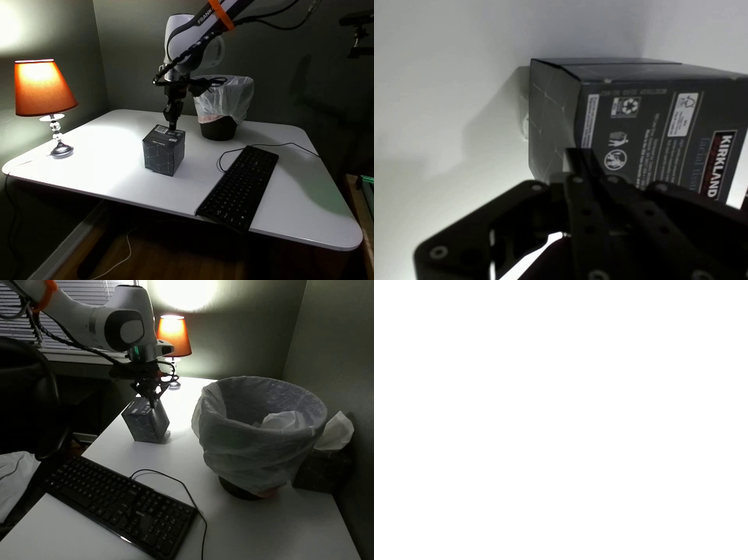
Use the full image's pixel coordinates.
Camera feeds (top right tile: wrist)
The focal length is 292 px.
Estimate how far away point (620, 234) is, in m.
0.099
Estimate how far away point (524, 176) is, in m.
0.354
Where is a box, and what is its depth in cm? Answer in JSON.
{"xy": [652, 113], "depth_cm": 17.0}
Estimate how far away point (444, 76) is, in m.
0.297
